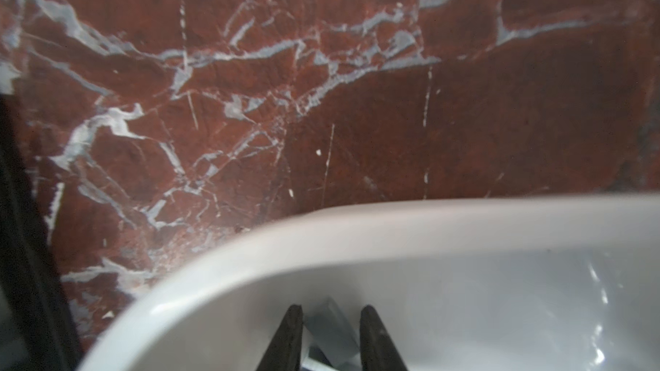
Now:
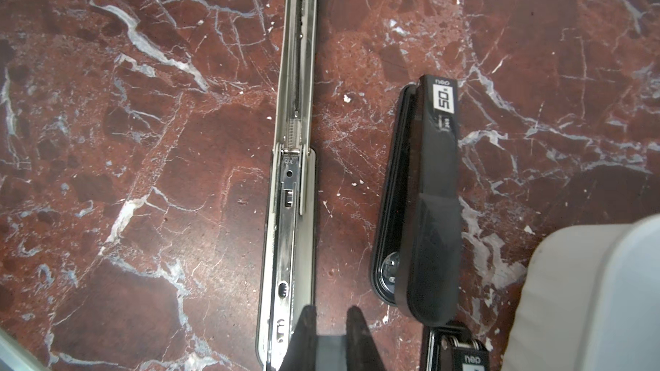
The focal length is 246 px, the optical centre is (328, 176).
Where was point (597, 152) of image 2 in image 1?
[319, 63]
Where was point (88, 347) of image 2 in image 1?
out of view
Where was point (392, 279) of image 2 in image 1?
out of view
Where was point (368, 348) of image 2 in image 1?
on the gripper
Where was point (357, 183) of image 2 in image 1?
out of view
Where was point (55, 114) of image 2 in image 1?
out of view
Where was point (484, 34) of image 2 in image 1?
out of view
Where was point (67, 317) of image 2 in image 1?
out of view
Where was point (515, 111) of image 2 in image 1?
[137, 50]
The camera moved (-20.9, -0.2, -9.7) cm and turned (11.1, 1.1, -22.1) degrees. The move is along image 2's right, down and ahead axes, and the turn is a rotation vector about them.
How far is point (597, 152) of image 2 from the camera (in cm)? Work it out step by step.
Same point in image 1: (319, 63)
Lens distortion: small
Corrected for the turn = (319, 63) rotated by (-11.1, -1.1, 22.1) degrees = (347, 119)
Parallax in x = 347 - 597 = -250 px
Pixels from centre = 347 - 328 = 19 px
Depth = (focal length × move right - pixels from centre × move ahead) / parallax = (246 × (-20.9) - 19 × (-9.7)) / (-250) = (-5141.4 - (-184.3)) / (-250) = -4957.1 / (-250) = 19.8 cm
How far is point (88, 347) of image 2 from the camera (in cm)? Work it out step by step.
Same point in image 1: out of view, so can't triangulate
Estimated depth ≈ 18.3 cm
